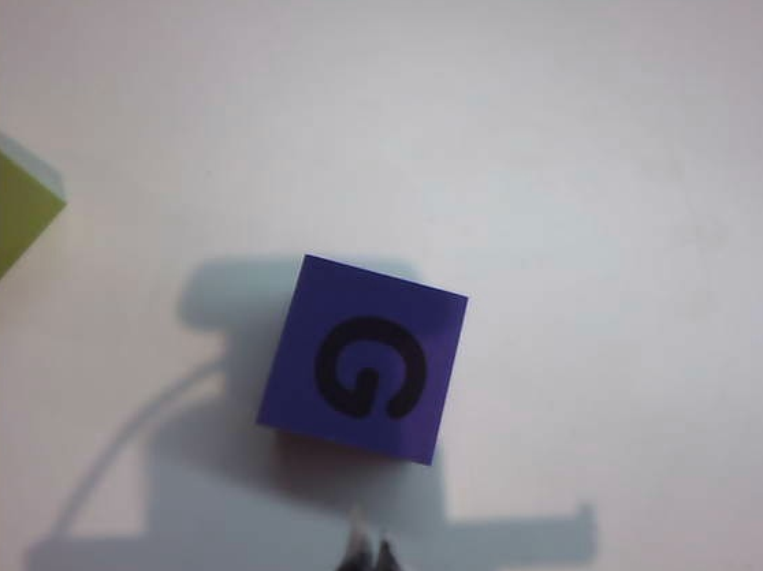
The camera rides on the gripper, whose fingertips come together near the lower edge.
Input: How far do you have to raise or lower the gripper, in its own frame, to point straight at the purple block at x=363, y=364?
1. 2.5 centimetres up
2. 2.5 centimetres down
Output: 2.
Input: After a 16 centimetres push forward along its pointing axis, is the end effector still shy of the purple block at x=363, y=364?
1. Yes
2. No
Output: 2.
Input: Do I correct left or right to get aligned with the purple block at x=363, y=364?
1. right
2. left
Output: 2.
